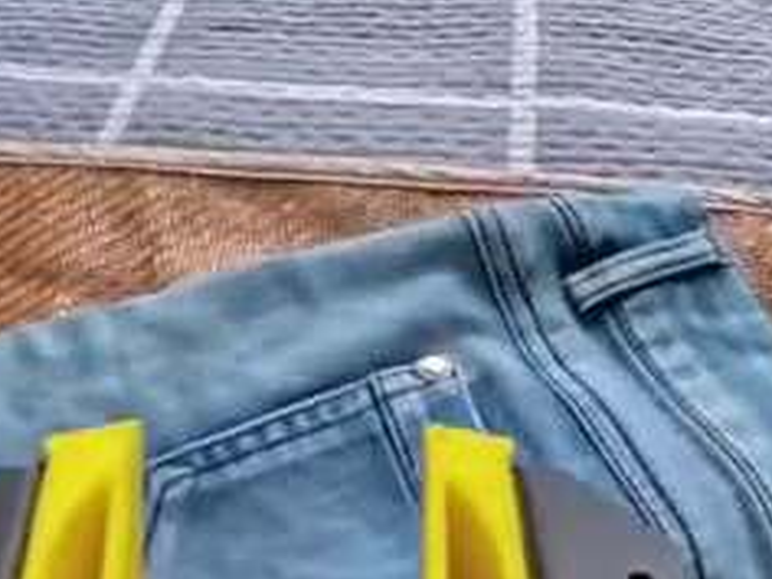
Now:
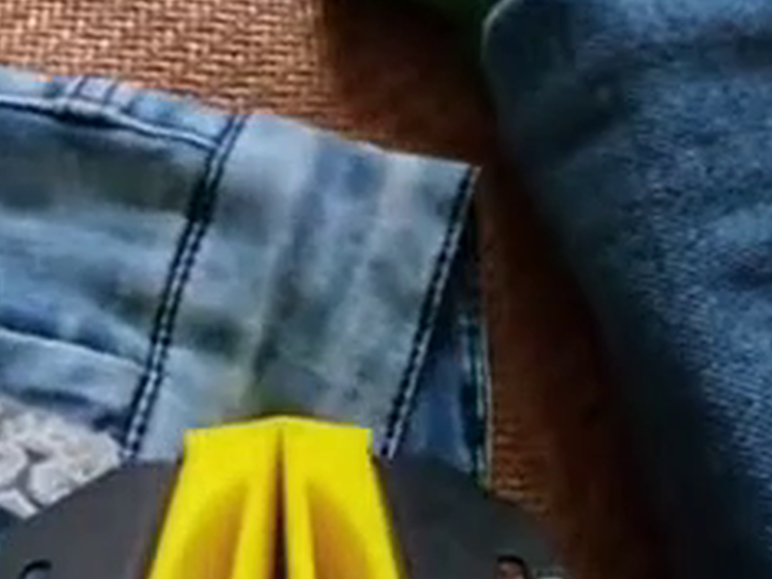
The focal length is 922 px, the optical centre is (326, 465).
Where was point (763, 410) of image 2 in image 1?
out of view
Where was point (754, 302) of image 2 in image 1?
out of view
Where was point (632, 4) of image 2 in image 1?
out of view
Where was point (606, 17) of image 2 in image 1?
out of view
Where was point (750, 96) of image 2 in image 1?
out of view
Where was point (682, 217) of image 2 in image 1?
out of view
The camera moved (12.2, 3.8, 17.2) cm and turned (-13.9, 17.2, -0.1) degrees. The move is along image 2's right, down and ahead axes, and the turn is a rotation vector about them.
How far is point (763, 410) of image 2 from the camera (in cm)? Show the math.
Same point in image 1: out of view, so can't triangulate
Depth by eye ≈ 22.9 cm
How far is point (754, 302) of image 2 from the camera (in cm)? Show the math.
Same point in image 1: out of view, so can't triangulate
Depth by eye ≈ 23.5 cm
